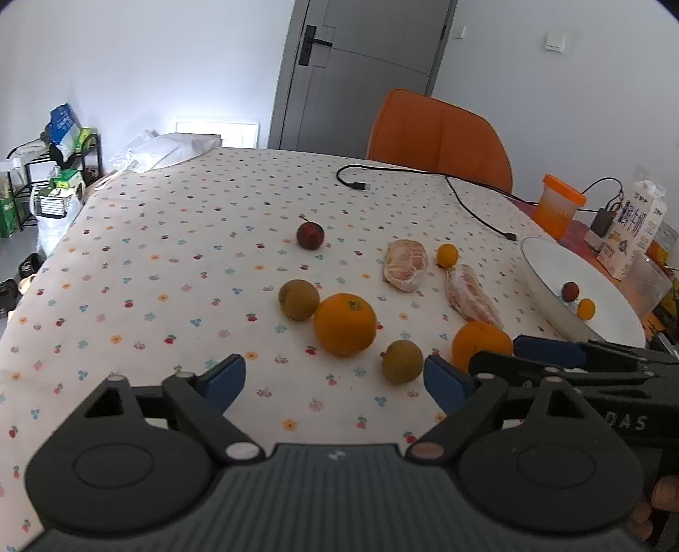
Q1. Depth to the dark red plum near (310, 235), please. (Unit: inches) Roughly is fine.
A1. around 11 in

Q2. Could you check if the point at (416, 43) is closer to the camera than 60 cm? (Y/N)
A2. N

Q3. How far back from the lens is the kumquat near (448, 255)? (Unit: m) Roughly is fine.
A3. around 0.30 m

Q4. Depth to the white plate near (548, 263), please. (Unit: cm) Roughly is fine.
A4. around 35 cm

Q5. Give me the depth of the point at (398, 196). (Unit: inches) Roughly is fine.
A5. around 18 in

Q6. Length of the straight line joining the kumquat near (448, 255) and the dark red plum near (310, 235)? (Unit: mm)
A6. around 137 mm

